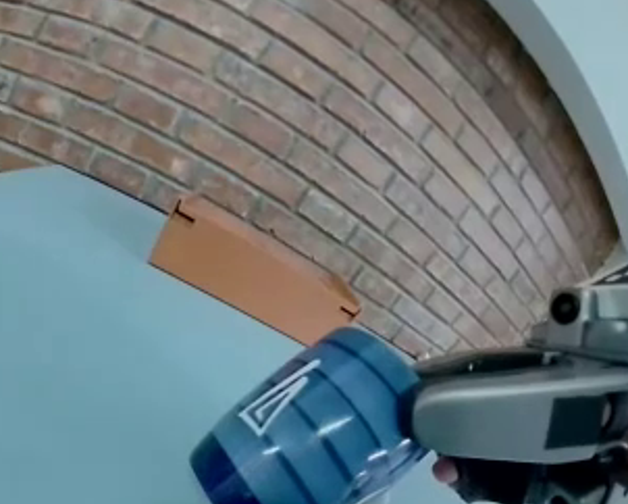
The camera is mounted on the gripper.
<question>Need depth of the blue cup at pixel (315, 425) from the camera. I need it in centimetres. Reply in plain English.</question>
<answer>The depth is 9.0 centimeters.</answer>
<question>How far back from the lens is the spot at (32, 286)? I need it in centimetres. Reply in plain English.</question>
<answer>Roughly 17.1 centimeters from the viewpoint.</answer>
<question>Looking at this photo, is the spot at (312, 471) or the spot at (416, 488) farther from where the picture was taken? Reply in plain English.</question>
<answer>I think the spot at (416, 488).</answer>
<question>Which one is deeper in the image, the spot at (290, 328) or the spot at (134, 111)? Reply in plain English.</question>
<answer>That would be the spot at (134, 111).</answer>
